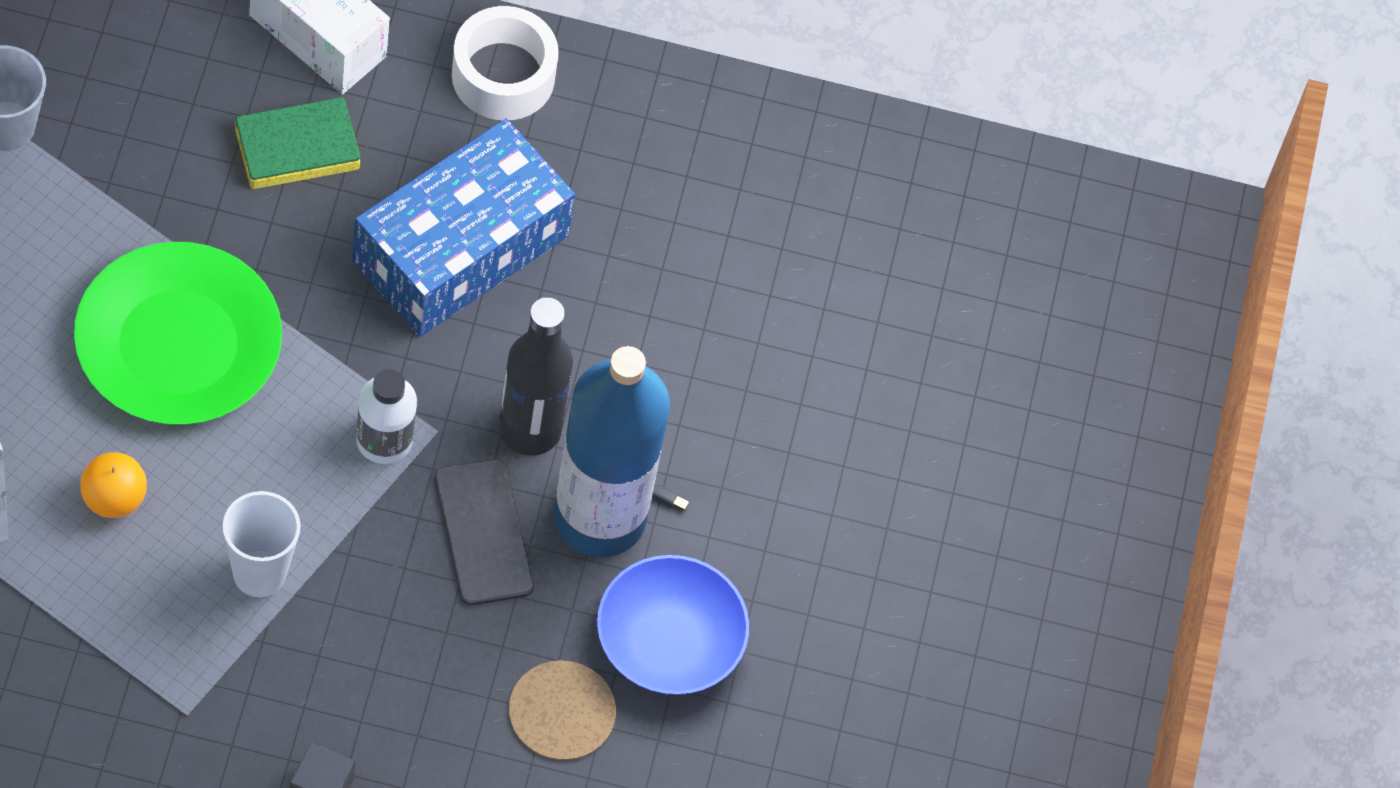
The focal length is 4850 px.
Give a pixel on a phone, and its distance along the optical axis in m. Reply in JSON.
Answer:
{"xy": [484, 532], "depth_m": 4.532}

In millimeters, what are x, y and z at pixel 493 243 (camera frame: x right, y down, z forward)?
(-195, -142, 4587)

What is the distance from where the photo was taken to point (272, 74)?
15.571 feet

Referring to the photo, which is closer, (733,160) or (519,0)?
(733,160)

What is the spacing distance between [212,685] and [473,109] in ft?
2.18

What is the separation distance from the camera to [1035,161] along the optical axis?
4.79m

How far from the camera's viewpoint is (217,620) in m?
4.47

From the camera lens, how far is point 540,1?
18.117ft

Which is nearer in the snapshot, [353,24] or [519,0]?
[353,24]

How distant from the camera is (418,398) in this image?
4599mm

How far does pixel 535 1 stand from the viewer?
5.52 meters

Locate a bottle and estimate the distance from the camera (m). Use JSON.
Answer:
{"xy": [537, 383], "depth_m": 4.456}

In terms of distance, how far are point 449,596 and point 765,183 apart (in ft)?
1.80

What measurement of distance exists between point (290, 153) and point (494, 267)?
9.27 inches

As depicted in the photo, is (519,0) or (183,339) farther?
(519,0)

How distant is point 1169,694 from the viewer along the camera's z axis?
4.50m

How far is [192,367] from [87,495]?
18.3 centimetres

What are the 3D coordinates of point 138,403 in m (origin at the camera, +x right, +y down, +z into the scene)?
(-0.526, 0.009, 4.546)

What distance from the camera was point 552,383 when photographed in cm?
445.9
